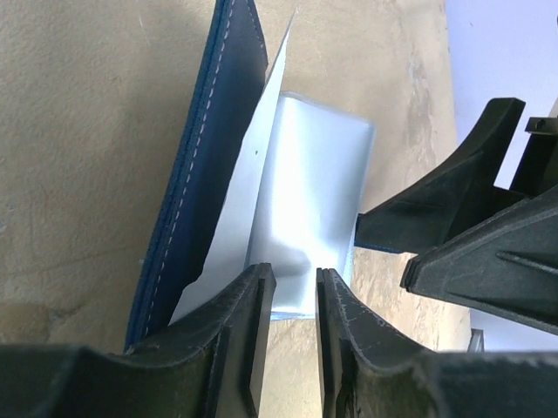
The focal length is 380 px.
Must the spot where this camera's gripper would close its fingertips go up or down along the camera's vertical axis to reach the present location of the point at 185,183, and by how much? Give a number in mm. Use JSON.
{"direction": "up", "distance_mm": 31}

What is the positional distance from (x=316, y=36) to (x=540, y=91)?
1.258ft

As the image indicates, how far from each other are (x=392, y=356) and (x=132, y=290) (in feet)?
0.304

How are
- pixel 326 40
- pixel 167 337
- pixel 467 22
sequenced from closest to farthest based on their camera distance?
pixel 167 337 < pixel 326 40 < pixel 467 22

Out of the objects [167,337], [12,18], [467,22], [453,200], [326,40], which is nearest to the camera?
[167,337]

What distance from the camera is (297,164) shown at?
0.163 meters

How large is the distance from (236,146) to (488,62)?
0.461 meters

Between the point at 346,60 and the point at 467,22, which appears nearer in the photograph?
the point at 346,60

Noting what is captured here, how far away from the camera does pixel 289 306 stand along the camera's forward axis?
0.521 ft

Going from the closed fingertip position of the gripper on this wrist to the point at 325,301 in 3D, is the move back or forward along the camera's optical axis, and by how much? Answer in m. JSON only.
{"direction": "back", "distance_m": 0.045}

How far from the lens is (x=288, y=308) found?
0.520ft

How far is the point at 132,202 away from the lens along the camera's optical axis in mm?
127

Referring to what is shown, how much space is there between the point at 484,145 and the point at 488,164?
10 millimetres

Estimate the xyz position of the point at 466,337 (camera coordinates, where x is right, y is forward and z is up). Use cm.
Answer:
(29.5, 56.3, -20.2)

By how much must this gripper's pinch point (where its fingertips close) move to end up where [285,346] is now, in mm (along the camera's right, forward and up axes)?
(-2, 46, -46)

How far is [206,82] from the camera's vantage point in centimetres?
9.7

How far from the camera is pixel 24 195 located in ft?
0.339

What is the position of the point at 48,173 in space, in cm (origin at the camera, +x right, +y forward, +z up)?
(-6.2, 10.7, 1.0)

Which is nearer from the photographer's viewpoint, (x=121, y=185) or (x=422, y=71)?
(x=121, y=185)

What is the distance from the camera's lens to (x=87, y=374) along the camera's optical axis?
0.036 metres

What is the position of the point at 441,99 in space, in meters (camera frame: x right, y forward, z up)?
(0.186, 0.414, 0.125)

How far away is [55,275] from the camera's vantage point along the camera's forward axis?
0.109 metres

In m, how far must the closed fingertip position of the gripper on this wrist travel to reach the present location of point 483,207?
0.124

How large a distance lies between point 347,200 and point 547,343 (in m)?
0.622

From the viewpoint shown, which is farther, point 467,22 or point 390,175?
point 467,22

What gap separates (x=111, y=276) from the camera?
12.2 cm

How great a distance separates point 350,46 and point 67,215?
0.654 feet
